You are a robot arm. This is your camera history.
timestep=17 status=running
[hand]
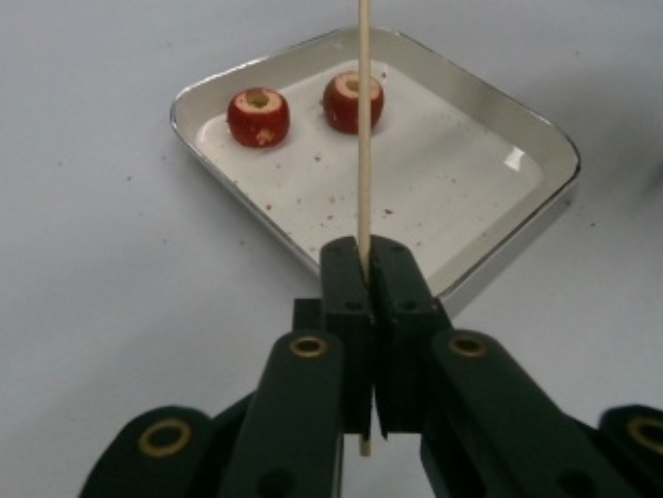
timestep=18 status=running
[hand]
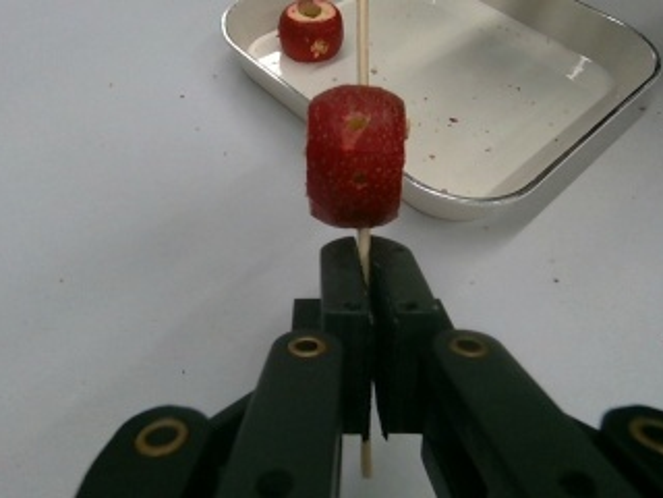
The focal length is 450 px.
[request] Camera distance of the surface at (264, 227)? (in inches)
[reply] about 6.1 in
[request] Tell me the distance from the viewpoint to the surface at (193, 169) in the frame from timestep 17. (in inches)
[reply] about 7.9 in
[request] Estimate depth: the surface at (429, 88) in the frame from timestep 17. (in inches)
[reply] about 10.1 in
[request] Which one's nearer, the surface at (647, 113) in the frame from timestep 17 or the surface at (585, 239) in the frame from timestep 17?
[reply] the surface at (585, 239) in the frame from timestep 17
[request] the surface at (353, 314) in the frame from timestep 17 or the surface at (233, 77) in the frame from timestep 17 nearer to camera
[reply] the surface at (353, 314) in the frame from timestep 17
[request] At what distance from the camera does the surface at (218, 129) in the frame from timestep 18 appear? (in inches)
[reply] about 7.0 in
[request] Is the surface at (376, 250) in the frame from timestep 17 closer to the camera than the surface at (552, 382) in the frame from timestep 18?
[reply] yes
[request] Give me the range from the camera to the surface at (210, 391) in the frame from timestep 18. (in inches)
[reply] about 4.8 in
